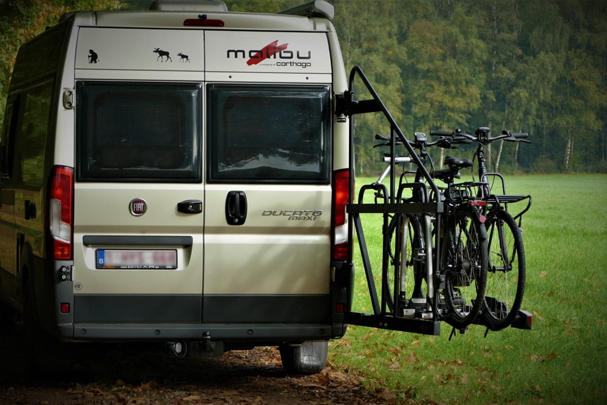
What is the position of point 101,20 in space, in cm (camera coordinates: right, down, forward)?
(-145, -131, 1307)

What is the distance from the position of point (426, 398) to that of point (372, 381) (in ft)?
4.51

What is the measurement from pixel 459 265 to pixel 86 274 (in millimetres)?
2650

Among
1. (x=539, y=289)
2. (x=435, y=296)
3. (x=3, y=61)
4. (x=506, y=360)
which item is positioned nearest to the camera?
(x=435, y=296)

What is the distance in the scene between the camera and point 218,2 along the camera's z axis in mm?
14511

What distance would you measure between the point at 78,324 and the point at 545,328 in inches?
332

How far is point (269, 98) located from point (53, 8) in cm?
2932

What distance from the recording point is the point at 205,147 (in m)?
13.1

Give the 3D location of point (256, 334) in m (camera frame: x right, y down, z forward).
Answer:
(-0.34, 0.96, 13.17)

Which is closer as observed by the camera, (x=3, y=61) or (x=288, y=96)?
(x=288, y=96)

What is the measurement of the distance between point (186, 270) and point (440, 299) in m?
1.89

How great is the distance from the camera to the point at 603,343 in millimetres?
18735

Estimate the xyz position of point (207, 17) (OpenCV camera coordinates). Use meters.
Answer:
(-0.70, -1.36, 13.37)

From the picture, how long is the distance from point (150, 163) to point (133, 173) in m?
0.14

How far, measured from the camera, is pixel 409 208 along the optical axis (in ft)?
40.8

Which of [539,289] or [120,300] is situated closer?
[120,300]

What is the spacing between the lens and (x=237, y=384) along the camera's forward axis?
14.8 m

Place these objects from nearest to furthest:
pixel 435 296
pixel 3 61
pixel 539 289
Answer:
pixel 435 296 < pixel 539 289 < pixel 3 61

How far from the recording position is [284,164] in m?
13.2

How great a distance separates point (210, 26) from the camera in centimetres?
1331

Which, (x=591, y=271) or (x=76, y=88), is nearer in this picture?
(x=76, y=88)

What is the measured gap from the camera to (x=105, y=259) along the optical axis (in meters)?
12.9

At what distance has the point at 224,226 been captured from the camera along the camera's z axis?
13.1 meters
